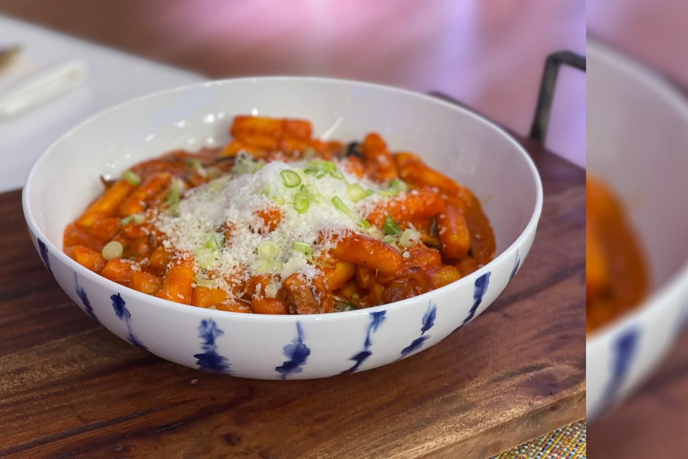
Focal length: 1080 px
How far is the grated white cheese at [250, 228] to the wooden cutting board at [243, 415]? I need it in cm.

8.7 centimeters.

At what distance from the camera does the bowl rim at [287, 317] appear? I need it in cm.

39.7 centimeters.

Compute the depth of the food in bowl at [284, 224] in camera coordinates. I need it in cm.

47.4 centimeters.

Roughly how long would you say the food in bowl at [284, 224] is? I need it in cm.

19.3 centimeters.

